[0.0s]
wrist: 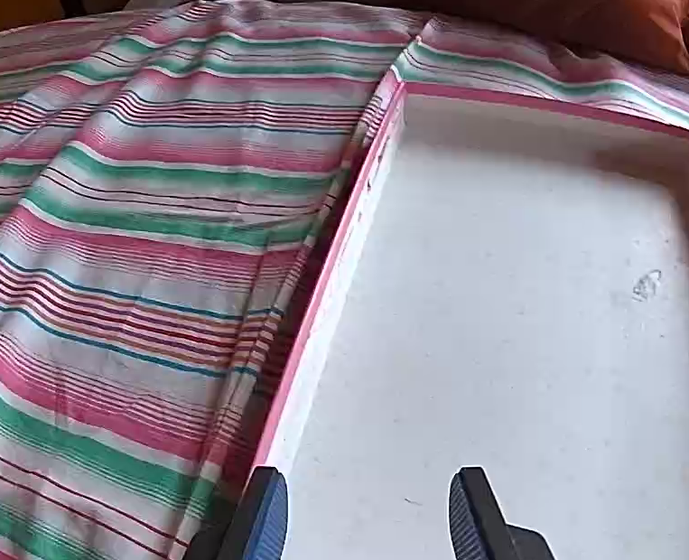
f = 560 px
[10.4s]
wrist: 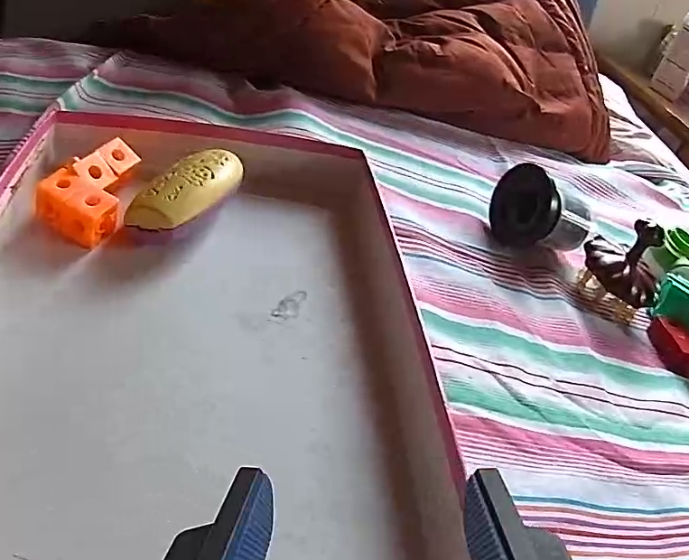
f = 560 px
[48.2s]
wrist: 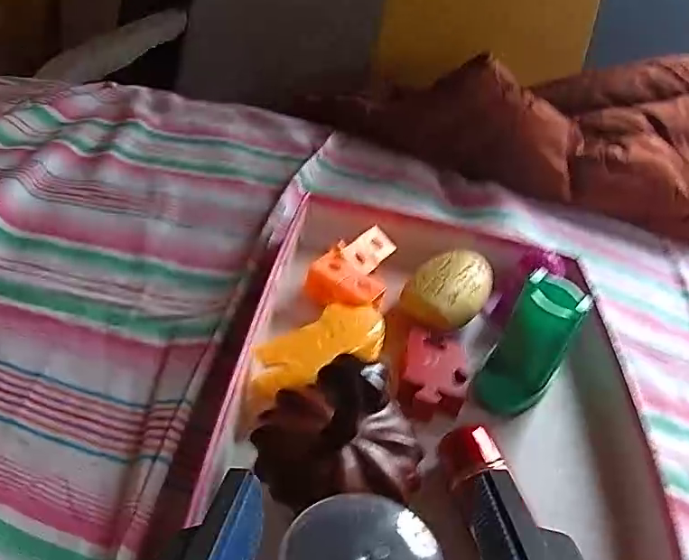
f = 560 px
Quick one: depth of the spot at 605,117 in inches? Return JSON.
{"value_in": 24}
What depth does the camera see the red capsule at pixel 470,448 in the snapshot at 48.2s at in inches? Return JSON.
{"value_in": 8}
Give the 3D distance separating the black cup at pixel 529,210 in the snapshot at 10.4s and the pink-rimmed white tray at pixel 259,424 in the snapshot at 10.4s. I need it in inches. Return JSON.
{"value_in": 9}
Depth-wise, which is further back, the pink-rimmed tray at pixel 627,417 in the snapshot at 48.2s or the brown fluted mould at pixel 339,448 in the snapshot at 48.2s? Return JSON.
{"value": "pink-rimmed tray"}
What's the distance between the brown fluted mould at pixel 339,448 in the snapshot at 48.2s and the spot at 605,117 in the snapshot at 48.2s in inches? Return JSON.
{"value_in": 23}
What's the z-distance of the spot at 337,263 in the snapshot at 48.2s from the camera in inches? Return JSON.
{"value_in": 12}
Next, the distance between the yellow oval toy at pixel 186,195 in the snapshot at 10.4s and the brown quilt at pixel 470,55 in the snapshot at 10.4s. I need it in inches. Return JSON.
{"value_in": 13}
